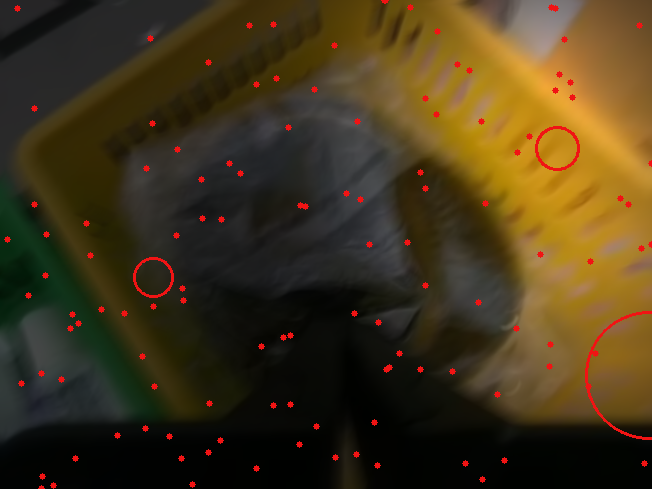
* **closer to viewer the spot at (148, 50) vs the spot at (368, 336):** The spot at (368, 336)
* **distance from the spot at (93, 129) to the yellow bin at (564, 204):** 0.128 meters
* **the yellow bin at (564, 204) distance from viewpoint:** 0.122 meters
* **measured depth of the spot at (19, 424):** 0.131 meters
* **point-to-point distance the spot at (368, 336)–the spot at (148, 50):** 0.094 meters
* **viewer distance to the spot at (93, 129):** 0.114 meters
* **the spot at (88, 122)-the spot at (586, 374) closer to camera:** The spot at (88, 122)
